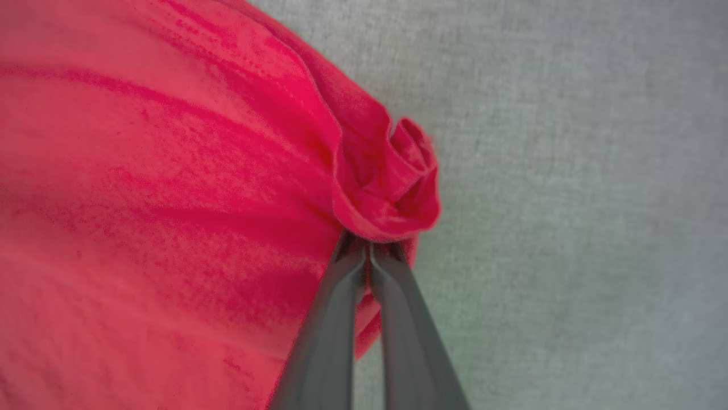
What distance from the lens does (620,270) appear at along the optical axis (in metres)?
0.121

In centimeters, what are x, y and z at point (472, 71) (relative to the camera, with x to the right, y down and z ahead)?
(4.2, -5.1, 10.6)

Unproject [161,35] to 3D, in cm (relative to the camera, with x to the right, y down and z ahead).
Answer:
(-8.5, -7.1, 11.3)

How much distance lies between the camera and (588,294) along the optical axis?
0.400ft

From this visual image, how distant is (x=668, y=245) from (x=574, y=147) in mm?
69

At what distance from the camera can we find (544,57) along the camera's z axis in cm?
10.6

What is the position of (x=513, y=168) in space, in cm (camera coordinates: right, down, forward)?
(6.1, -1.4, 11.1)

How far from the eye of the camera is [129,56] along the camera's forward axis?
11.4 centimetres

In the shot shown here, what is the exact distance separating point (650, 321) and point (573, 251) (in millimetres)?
62

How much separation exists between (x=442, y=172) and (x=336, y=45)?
0.208 feet

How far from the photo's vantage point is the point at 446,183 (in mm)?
111

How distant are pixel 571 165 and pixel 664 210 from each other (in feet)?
0.170

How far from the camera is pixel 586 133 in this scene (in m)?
0.110

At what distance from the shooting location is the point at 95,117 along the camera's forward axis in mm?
118

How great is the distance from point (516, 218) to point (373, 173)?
0.205ft

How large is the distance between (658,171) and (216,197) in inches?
7.72

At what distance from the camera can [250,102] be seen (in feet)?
0.393

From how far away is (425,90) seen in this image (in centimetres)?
10.6
